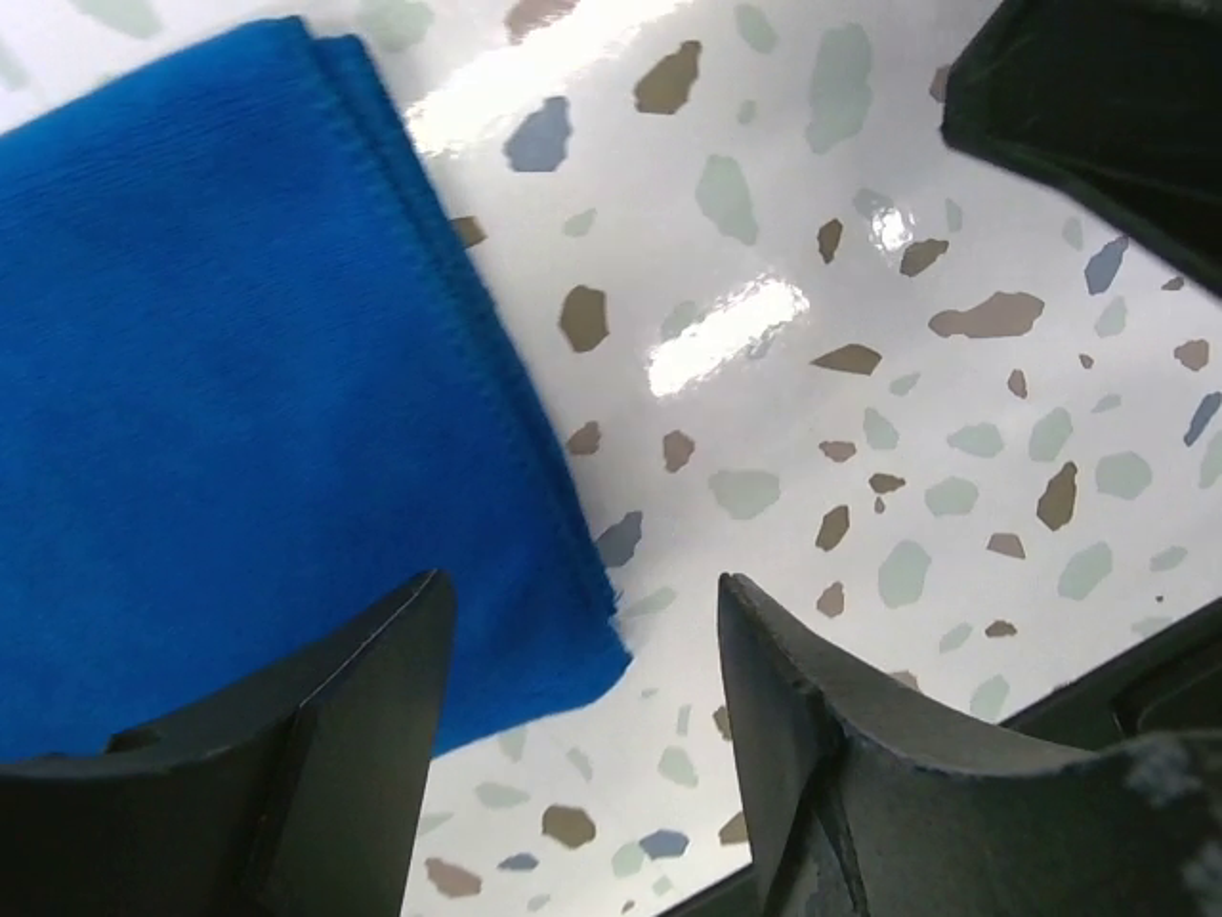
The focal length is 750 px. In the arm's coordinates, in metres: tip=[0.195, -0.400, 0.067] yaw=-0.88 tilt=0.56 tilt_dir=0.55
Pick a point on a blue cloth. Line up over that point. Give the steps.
Blue cloth: at (270, 405)
Spot straight below the gripper: (572, 509)
Error right in the image ≈ -0.069 m
Error up in the image ≈ 0.030 m
Image right, in the arm's axes = (cos(yaw), sin(yaw)) = (cos(-0.88), sin(-0.88)) = (0.637, -0.771)
Image up, in the arm's axes = (-sin(yaw), cos(yaw)) = (0.771, 0.637)
Move = error right × image right + error up × image up = -0.069 × (0.637, -0.771) + 0.030 × (0.771, 0.637) = (-0.021, 0.072) m
New position = tip + move = (0.195, -0.400) + (-0.021, 0.072) = (0.174, -0.328) m
Length of the move = √((-0.021)² + 0.072²) = 0.075 m
Lined up to begin with (within 0.02 m)? 0.075 ≥ 0.02, so no
